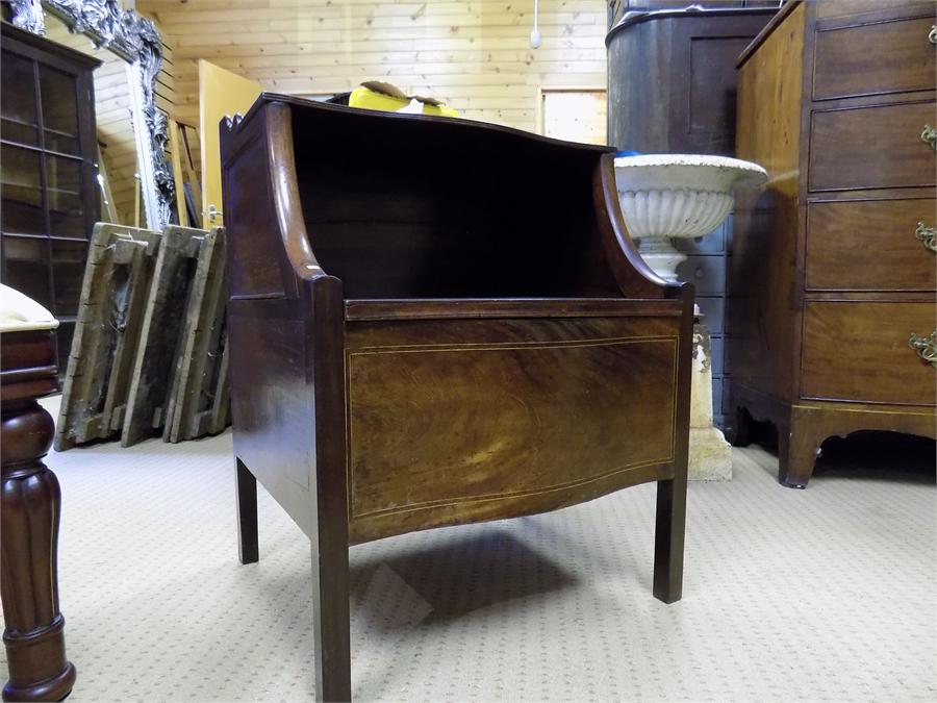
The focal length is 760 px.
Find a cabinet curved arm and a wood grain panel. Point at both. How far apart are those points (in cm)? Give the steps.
Cabinet curved arm: at (287, 192), depth ≈ 108.5 cm
Wood grain panel: at (502, 415), depth ≈ 112.4 cm
Gap across the image ≈ 44.3 cm
Depth gap = 112.4 - 108.5 = 3.9 cm
Total distance = √(gap across the image² + depth gap²) = √(44.3² + 3.9²) = 44.5 cm
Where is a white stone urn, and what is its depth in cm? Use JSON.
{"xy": [678, 200], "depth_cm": 190.8}
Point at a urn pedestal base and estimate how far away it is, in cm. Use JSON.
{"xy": [702, 423], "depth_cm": 199.7}
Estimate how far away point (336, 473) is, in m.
1.025
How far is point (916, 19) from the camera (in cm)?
171.2
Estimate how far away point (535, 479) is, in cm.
115.4
